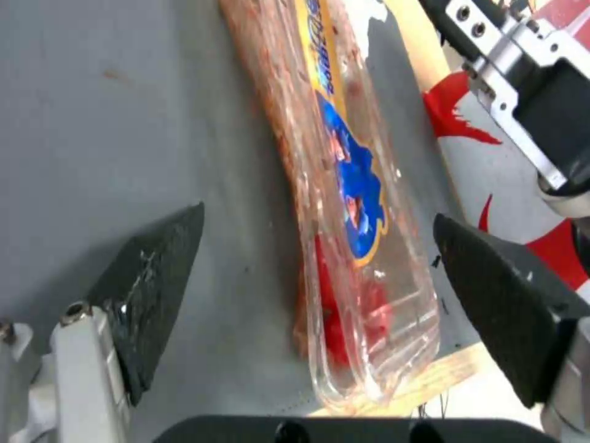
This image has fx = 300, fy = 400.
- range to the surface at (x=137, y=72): 12.6 cm
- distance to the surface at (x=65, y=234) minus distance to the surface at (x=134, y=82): -3.1 cm
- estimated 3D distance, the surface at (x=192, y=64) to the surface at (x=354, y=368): 12.9 cm
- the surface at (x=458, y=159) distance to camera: 41.7 cm
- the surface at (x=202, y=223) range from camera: 12.3 cm
